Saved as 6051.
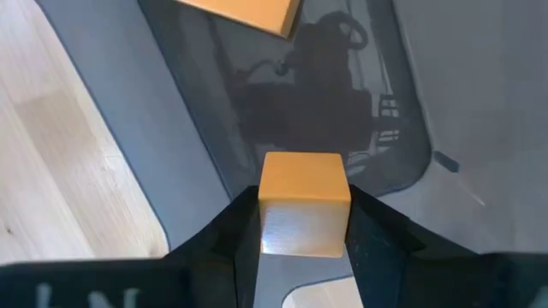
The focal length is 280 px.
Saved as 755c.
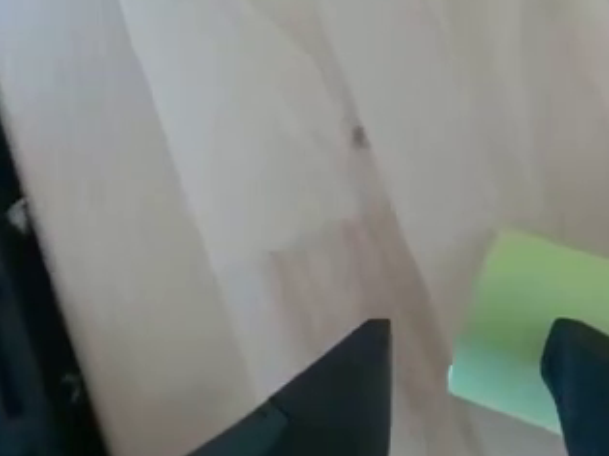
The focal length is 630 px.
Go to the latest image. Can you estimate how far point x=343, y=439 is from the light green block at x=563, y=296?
50 millimetres
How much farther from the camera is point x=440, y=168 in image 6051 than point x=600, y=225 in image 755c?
56 millimetres
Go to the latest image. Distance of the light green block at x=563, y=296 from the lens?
98 millimetres
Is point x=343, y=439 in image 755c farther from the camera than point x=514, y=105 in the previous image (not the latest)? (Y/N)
N
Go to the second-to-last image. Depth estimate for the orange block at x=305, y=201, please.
91 millimetres
